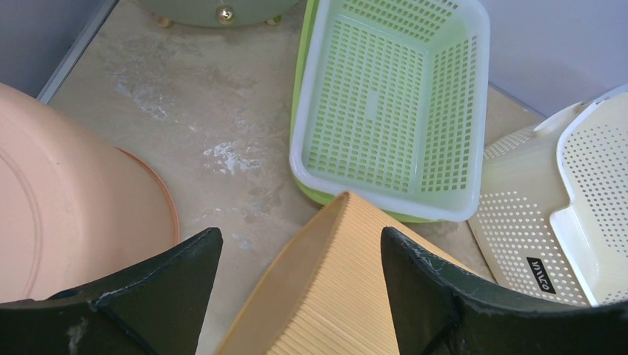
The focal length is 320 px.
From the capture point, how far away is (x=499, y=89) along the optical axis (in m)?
0.646

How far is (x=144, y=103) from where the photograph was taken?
0.416 m

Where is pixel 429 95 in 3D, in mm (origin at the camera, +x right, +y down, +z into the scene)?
(189, -144, 539)

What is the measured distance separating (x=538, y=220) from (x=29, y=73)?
0.672 m

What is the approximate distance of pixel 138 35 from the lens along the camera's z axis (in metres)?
0.425

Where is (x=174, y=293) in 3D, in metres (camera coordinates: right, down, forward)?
(-0.042, 0.033, 0.092)

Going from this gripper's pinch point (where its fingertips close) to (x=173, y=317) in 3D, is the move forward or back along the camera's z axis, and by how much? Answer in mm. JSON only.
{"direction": "back", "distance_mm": 57}

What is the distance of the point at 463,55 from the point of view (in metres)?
0.494

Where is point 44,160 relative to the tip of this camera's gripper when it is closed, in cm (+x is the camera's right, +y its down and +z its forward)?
(-13.8, -3.5, 1.9)

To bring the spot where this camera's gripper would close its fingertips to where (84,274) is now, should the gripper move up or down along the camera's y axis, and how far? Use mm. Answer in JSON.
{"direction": "down", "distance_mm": 26}

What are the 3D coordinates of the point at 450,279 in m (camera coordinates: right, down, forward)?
(0.037, 0.027, 0.088)

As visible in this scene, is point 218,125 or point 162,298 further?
point 218,125

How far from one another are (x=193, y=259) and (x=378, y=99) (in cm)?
46.1

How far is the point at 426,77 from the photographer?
55.1cm

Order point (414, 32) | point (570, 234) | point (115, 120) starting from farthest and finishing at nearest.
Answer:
1. point (570, 234)
2. point (414, 32)
3. point (115, 120)

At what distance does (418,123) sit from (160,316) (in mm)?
516

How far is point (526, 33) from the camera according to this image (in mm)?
521

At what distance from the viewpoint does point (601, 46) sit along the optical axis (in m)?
0.500

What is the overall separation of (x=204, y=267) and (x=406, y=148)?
449 mm

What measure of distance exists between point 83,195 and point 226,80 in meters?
0.319

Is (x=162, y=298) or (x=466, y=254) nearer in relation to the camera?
(x=162, y=298)

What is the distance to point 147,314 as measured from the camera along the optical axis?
7.6 cm

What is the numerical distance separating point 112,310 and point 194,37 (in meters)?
0.470

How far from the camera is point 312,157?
0.467 meters

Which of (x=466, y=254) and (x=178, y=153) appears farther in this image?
(x=466, y=254)

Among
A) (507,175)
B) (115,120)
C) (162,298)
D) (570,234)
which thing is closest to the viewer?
(162,298)

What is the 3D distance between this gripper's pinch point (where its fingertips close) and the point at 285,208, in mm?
308
